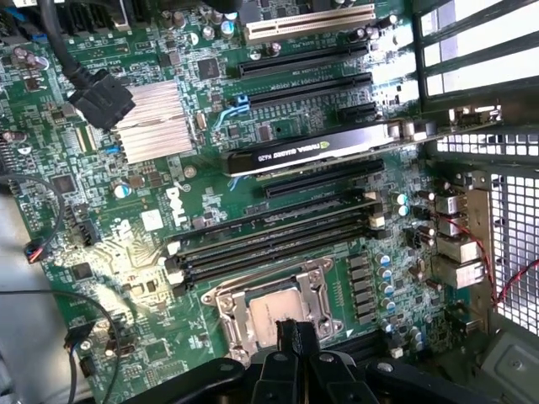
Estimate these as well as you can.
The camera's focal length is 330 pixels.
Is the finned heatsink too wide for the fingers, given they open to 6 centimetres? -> no
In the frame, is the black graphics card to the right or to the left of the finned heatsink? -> right
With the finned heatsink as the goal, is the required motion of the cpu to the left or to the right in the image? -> left
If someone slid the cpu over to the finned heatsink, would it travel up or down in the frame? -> up
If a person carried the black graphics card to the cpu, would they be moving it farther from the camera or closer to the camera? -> farther
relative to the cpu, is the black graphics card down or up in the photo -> up
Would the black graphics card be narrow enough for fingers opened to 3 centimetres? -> yes
